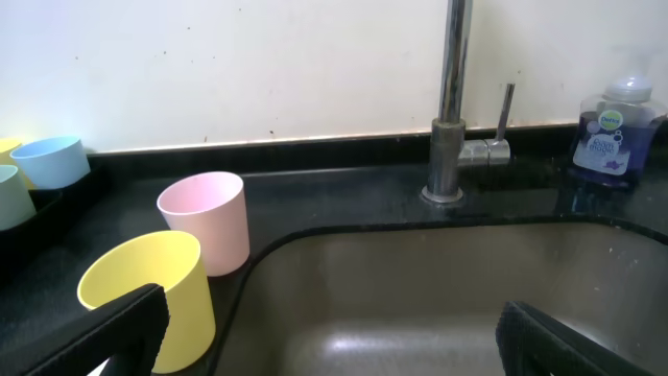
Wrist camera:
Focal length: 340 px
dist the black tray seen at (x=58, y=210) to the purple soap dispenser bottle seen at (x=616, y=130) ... 681mm
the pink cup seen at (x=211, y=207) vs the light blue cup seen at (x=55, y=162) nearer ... the pink cup
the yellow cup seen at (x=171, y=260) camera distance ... 264mm
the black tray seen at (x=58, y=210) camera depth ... 415mm
